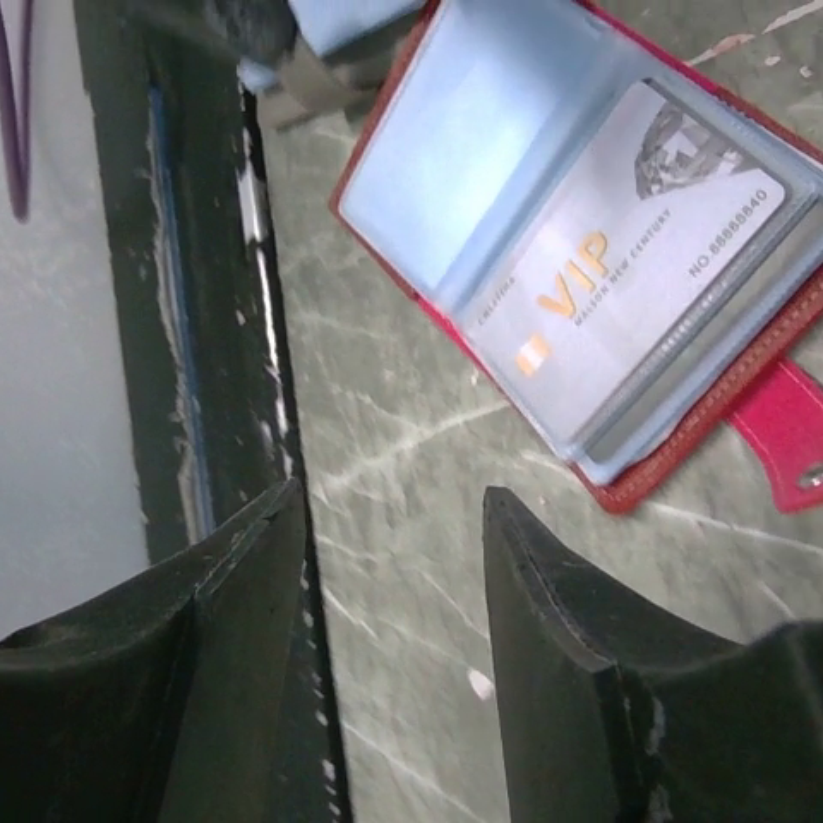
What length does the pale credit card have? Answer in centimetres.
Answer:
Around 8.7 centimetres.
